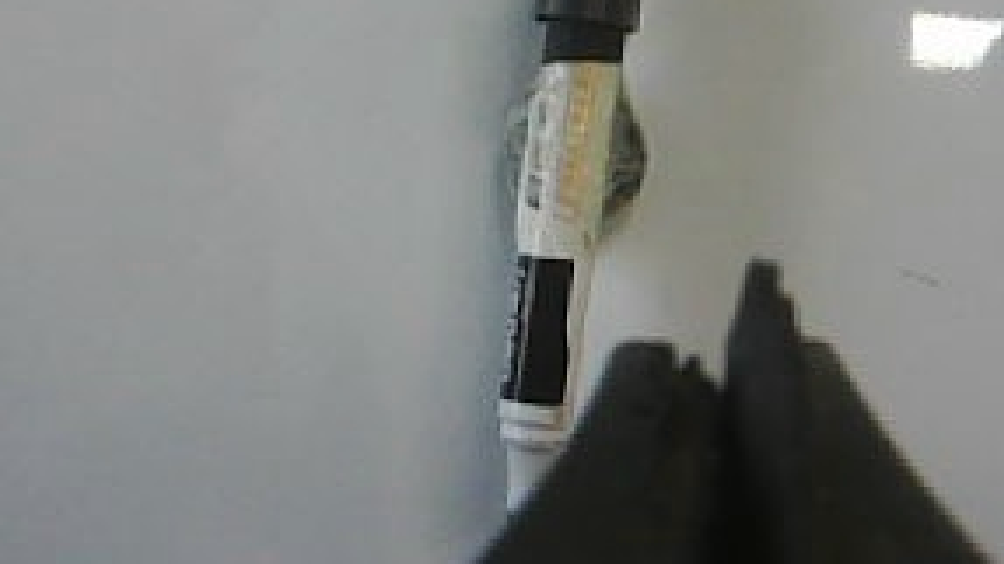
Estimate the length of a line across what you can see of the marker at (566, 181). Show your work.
Actual size ≈ 1.6 cm
Opposite edges: (519, 176), (602, 186)
Apparent size = √((602 − 519)² + (186 − 176)²) = 84 px
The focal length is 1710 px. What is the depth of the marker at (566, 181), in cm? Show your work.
Distance from the camera = focal length × actual size / apparent size = 1710 × 1.6 / 84 = 32.6 cm
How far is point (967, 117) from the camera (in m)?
0.360
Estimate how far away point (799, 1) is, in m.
0.364
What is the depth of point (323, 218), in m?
0.362
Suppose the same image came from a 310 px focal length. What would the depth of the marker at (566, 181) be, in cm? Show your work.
Distance from the camera = focal length × actual size / apparent size = 310 × 1.6 / 84 = 5.9 cm
